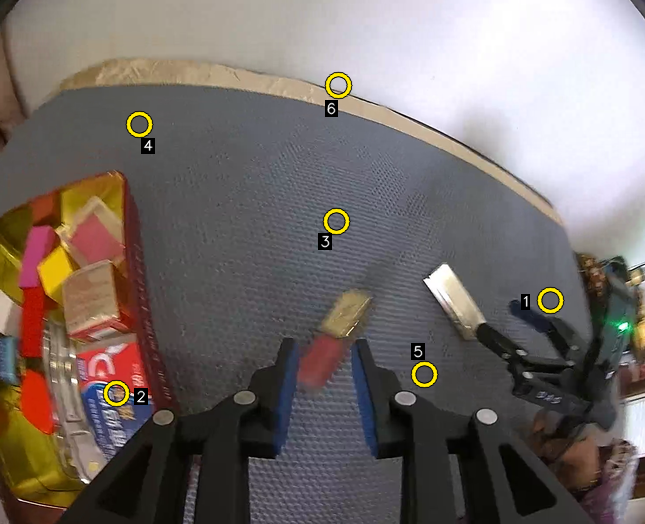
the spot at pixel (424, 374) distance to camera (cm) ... 23.1
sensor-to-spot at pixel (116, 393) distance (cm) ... 12.2
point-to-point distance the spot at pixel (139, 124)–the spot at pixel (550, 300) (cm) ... 68.4
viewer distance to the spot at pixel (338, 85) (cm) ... 38.2
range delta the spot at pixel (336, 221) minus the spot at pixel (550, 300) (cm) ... -7.6
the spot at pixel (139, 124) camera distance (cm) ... 25.6
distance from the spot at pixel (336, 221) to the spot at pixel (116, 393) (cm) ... 24.4
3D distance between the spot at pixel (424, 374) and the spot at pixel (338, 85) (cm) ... 43.4
